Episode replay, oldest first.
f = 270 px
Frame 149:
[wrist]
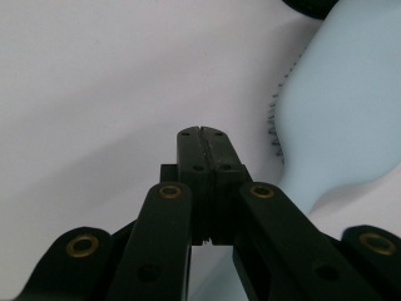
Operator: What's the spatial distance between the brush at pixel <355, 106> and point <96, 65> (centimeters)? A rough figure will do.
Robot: 15
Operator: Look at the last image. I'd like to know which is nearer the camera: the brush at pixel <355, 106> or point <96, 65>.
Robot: brush at pixel <355, 106>
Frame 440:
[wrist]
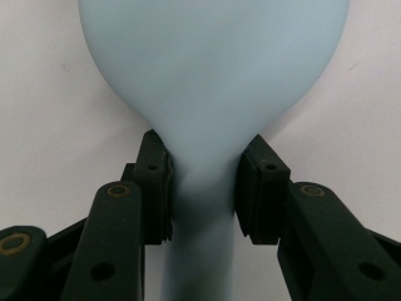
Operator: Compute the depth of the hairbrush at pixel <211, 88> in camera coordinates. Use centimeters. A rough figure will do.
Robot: 7
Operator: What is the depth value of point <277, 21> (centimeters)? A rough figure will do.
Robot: 7
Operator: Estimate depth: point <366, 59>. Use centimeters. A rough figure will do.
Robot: 11
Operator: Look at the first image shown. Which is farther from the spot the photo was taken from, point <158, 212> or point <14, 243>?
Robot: point <14, 243>
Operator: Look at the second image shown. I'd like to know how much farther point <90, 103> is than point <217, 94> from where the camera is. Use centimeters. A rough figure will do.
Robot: 3
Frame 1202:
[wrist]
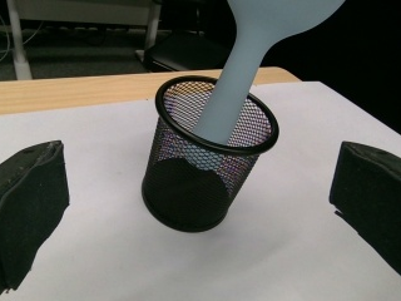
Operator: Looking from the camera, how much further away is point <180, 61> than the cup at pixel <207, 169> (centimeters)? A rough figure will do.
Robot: 81
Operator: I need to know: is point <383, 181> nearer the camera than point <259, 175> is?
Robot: yes
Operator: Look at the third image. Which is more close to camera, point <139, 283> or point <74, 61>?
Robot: point <139, 283>
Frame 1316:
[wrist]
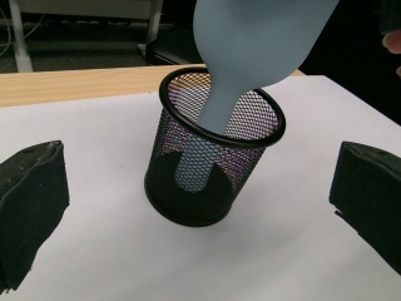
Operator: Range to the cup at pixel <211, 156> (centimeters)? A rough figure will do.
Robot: 17
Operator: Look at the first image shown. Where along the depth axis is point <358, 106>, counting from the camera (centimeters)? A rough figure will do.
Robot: 14
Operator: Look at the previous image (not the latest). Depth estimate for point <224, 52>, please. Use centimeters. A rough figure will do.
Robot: 114
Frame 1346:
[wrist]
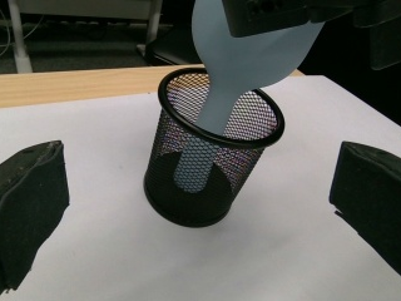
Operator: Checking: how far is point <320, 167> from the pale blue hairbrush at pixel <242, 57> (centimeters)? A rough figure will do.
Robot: 23
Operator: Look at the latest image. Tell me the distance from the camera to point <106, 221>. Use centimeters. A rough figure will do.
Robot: 21
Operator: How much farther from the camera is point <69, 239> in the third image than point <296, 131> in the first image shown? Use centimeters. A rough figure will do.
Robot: 5
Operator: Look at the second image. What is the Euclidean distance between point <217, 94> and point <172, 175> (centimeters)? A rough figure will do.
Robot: 3
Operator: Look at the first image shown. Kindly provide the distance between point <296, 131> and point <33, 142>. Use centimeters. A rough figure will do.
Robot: 15
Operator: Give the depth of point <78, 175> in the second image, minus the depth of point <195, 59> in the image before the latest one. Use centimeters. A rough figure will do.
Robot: -87
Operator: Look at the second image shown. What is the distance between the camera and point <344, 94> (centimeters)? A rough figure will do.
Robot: 11
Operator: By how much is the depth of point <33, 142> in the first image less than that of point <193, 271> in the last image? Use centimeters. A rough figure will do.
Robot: 4
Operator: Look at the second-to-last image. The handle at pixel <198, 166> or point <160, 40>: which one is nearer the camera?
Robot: handle at pixel <198, 166>
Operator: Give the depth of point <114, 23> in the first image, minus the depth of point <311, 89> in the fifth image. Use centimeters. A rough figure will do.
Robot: -32
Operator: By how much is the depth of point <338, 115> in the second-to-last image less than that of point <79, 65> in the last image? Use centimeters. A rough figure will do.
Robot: 105
